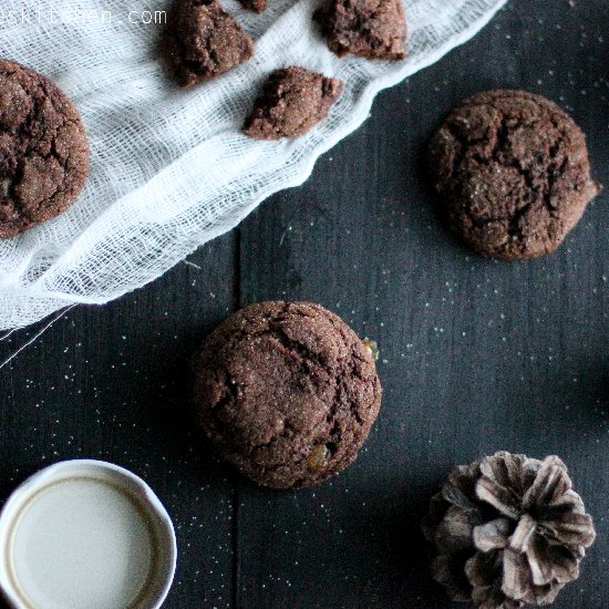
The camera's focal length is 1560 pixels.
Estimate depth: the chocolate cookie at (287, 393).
0.526 m
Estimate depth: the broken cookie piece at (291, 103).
0.530 m
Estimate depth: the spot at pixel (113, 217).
0.523 m
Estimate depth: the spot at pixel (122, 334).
0.542 m
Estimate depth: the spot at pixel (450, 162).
0.556 m
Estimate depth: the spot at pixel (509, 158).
0.554 m
